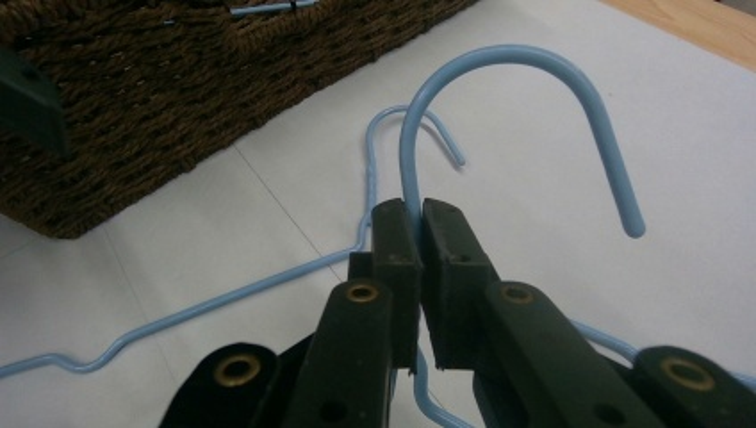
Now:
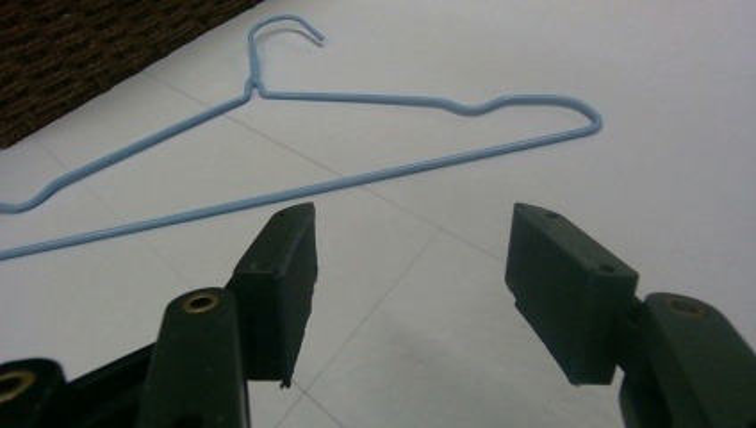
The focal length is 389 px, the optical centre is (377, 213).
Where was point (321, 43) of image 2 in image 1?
[461, 168]
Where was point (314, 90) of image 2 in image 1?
hidden
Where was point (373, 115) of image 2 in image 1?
hidden
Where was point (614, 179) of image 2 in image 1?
out of view
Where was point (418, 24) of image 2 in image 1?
[593, 164]
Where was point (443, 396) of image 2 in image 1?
out of view
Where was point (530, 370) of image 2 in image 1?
out of view
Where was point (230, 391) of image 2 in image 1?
on the gripper
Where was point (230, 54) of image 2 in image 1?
[342, 147]
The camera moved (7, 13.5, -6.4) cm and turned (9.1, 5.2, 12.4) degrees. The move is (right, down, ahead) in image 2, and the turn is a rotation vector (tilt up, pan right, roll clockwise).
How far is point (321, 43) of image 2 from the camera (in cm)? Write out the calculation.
Same point in image 1: (461, 168)
Lens distortion: small
Without the rotation = (461, 168) rotated by (-9.1, -5.2, -12.4) degrees = (420, 217)
Shift in y = 217 - 43 = 174 px
Pixels from centre = 217 - 213 = 4 px
Depth = (focal length * move down - pixels from centre * move ahead) / shift = (389 * 13.5 - 4 * (-6.4)) / 174 = (5251.5 - (-25.6)) / 174 = 5277.1 / 174 = 30.3 cm
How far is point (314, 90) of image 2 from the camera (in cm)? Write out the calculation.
Same point in image 1: hidden, so can't triangulate
Depth: about 26.9 cm
